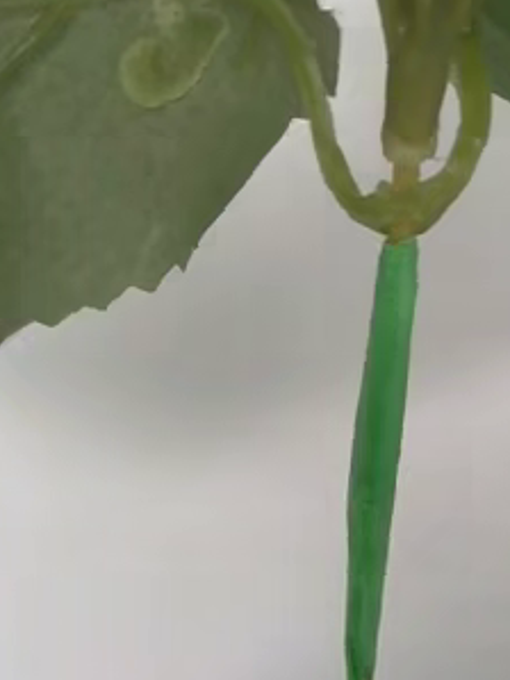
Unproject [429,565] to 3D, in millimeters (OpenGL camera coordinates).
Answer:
(47, -61, -241)

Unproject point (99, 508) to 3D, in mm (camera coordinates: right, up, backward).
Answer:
(-40, -44, -243)

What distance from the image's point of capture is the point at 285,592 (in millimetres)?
245

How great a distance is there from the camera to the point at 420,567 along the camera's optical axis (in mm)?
241

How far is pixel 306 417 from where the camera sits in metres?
0.234

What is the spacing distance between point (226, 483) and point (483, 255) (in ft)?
0.293

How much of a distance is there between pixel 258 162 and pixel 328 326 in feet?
0.148

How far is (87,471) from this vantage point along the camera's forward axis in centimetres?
24.1

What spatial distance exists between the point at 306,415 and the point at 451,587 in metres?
0.063

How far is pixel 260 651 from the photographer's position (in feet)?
0.818

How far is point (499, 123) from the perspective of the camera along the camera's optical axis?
215mm

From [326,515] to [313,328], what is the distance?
0.051 m

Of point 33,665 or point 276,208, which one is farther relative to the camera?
point 33,665

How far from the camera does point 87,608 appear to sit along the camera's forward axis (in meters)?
0.249

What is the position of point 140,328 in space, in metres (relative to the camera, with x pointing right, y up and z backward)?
(-0.029, 0.003, -0.231)

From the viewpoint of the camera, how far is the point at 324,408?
23.3 cm

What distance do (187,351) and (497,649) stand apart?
119 millimetres

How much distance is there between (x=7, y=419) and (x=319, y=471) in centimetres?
8.1

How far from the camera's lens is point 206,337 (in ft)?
0.758

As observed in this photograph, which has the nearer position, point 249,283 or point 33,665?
point 249,283
